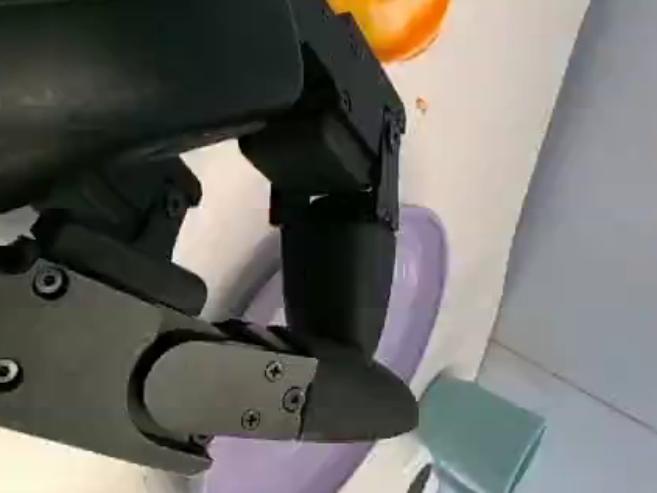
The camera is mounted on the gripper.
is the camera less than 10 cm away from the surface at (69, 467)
no
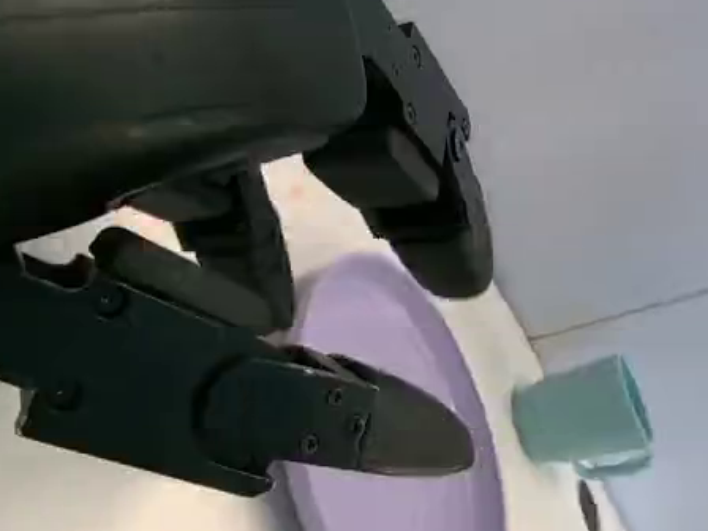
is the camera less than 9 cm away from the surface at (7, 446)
no
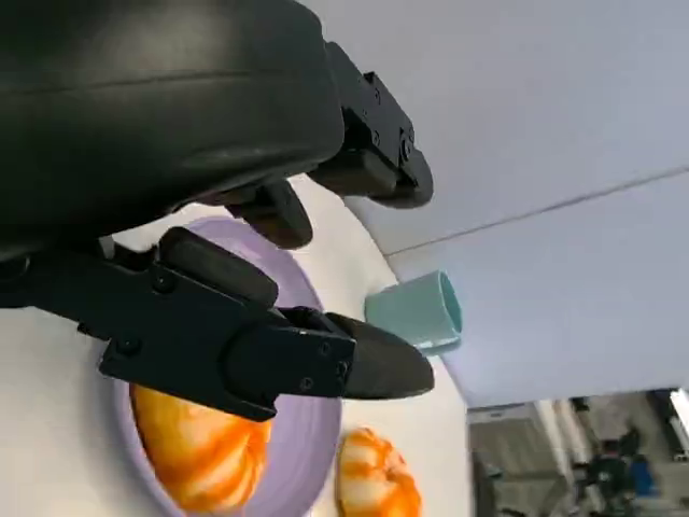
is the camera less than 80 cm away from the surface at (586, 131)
yes
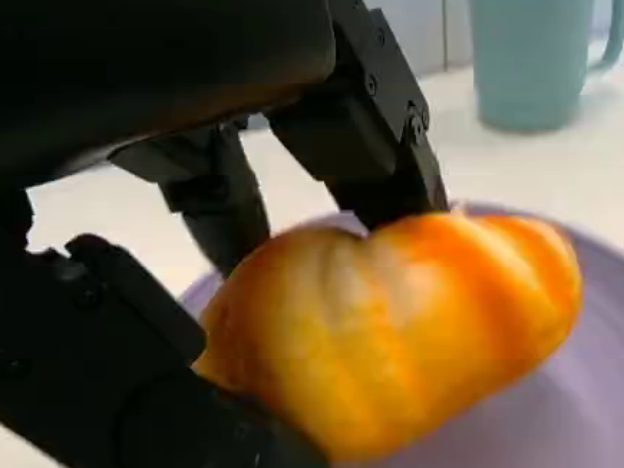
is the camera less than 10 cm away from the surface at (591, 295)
no
